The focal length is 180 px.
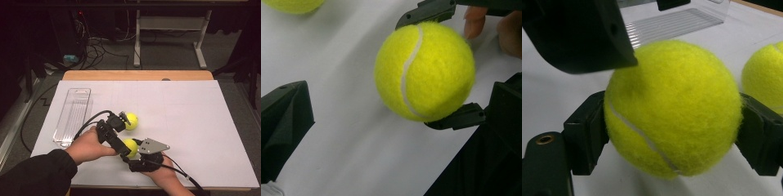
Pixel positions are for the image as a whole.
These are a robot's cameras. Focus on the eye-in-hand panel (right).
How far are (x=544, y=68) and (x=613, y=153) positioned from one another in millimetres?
157

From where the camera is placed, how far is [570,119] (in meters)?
0.07

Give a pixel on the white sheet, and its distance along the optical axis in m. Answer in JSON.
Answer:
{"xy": [542, 98], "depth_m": 0.187}

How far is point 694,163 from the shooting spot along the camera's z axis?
0.07 metres

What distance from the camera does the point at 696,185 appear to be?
12.6cm

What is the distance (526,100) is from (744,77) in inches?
8.68

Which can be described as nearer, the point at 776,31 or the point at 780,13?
the point at 776,31

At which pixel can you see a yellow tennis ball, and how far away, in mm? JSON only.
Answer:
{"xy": [673, 108], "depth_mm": 63}

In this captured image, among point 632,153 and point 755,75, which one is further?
point 755,75

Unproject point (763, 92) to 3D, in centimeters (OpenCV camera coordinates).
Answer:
(9.5, -0.5, 15.1)

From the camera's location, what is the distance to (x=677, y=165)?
0.227ft

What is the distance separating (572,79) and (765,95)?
0.20 metres

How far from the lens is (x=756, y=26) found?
1.077 feet

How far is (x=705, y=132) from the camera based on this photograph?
65mm

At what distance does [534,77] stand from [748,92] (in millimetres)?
237

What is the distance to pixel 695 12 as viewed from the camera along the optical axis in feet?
1.22

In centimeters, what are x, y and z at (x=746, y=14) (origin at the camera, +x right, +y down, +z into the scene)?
(20.1, -17.8, 37.4)

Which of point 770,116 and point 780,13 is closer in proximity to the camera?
point 770,116

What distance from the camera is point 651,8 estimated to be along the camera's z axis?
39.0 cm
